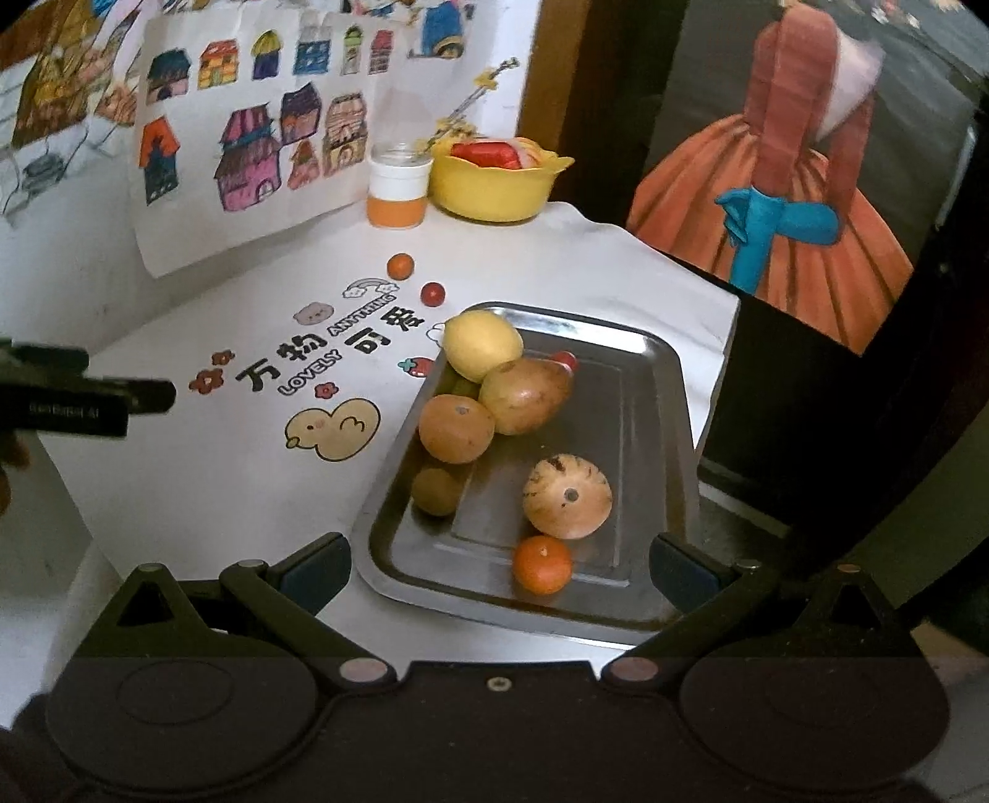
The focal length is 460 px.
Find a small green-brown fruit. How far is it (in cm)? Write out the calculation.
Location: (437, 491)
Edge pixels: (412, 483), (459, 500)
Span in pixels = √((459 − 412)² + (500 − 483)²) = 50 px
True span ≈ 3.0 cm
Depth = focal length × true span ÷ span in pixels = 460 × 3.0 ÷ 50 = 27.6 cm
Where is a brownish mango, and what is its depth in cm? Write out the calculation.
Location: (526, 396)
Edge pixels: (478, 395), (568, 396)
Span in pixels = √((568 − 478)² + (396 − 395)²) = 90 px
True span ≈ 6.4 cm
Depth = focal length × true span ÷ span in pixels = 460 × 6.4 ÷ 90 = 32.7 cm
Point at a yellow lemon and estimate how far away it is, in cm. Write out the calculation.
Location: (483, 344)
Edge pixels: (448, 362), (508, 322)
Span in pixels = √((508 − 448)² + (362 − 322)²) = 72 px
True span ≈ 5.5 cm
Depth = focal length × true span ÷ span in pixels = 460 × 5.5 ÷ 72 = 35.1 cm
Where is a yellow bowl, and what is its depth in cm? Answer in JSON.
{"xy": [495, 183], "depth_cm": 53.4}
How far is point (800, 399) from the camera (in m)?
0.916
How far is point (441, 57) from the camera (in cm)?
50.0
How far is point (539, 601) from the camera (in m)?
0.247
